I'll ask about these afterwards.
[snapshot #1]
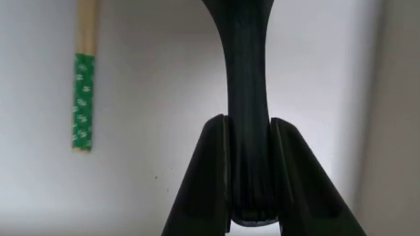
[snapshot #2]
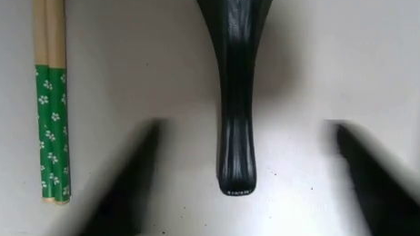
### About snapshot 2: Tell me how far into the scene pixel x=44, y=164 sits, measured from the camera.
~6.6 inches.

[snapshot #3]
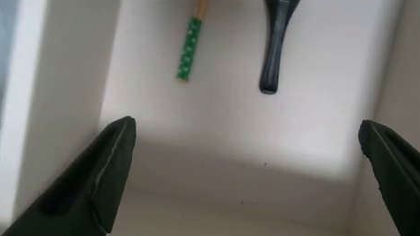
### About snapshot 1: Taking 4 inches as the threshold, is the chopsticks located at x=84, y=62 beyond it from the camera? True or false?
True.

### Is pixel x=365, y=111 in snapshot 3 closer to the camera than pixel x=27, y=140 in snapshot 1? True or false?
False.

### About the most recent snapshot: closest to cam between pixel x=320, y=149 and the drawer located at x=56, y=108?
The drawer located at x=56, y=108.

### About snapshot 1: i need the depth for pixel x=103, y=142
~9.8 inches.

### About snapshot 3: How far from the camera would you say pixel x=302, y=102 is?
~14.3 inches.

